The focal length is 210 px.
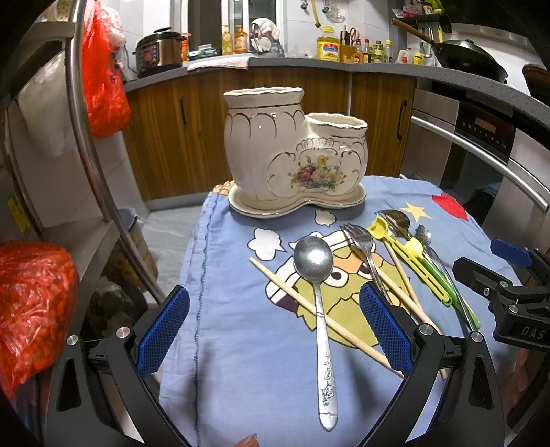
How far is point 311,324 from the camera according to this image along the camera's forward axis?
0.157 metres

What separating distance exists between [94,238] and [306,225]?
0.392 metres

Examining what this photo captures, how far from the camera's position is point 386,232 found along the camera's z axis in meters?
0.227

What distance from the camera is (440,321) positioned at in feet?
0.461

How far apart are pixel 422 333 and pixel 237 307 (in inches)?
5.65

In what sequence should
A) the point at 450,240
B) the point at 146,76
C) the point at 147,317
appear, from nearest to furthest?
the point at 147,317 < the point at 450,240 < the point at 146,76

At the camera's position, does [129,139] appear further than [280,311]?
Yes

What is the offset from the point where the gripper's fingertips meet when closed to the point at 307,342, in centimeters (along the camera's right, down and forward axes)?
(2.5, 5.4, 1.4)

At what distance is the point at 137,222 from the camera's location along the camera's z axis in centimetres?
66.1

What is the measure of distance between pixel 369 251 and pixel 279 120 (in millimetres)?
157

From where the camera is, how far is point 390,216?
9.71 inches

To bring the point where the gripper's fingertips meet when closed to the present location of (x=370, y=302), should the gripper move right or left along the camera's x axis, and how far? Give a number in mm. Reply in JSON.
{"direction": "right", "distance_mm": 50}

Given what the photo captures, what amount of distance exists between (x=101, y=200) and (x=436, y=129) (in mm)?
814

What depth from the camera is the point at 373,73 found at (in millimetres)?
647

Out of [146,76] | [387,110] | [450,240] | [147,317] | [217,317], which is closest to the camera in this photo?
[147,317]

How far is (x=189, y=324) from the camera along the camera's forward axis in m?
0.152

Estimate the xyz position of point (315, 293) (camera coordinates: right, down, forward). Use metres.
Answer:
(0.035, 0.058, 0.177)

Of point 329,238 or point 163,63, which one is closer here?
point 329,238

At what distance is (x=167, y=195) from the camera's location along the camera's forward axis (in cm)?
110.9

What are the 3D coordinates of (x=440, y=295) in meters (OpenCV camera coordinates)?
(0.167, 0.069, 0.159)

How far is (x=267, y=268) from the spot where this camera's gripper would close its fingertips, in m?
0.073

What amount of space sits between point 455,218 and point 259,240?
32.0cm

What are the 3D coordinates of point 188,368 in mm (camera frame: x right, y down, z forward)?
(-65, 105, 122)

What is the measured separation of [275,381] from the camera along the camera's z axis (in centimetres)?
12.1

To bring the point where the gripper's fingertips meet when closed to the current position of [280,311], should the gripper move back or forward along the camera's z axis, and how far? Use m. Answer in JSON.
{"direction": "forward", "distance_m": 0.037}

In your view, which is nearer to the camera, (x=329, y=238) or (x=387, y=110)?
(x=329, y=238)

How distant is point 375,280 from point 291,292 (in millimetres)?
82
